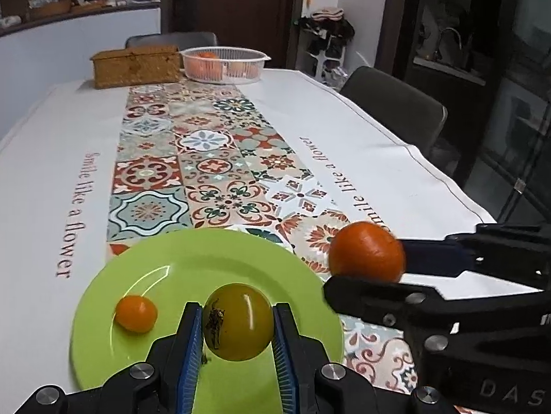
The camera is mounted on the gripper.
- The yellow-green fruit seen at (239, 324) — depth? Round it.
- Approximately 10 cm.
- If you measured from the camera, would the green plate or the small orange fruit seen at (362, 249) be closer?
- The small orange fruit.
- Straight-line distance, the yellow-green fruit seen at (239, 324) to the wicker box seen at (152, 63)? Round it.
- Approximately 88 cm.
- Which is at a greater distance from the camera, the wicker box or the smaller orange fruit seen at (135, 312)?
- The wicker box.
